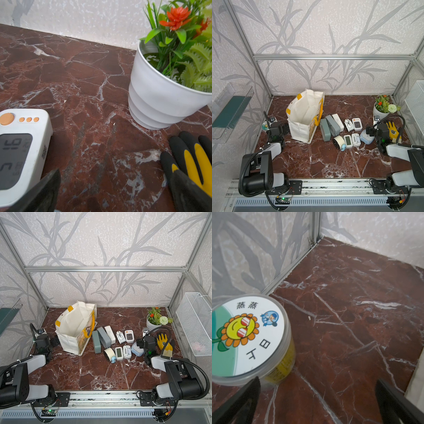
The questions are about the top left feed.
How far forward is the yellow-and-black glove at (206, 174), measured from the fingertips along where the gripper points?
50mm.
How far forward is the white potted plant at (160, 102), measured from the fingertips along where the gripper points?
79mm.
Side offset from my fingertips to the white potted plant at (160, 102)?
Right 58mm.
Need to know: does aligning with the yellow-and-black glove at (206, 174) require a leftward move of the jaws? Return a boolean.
False
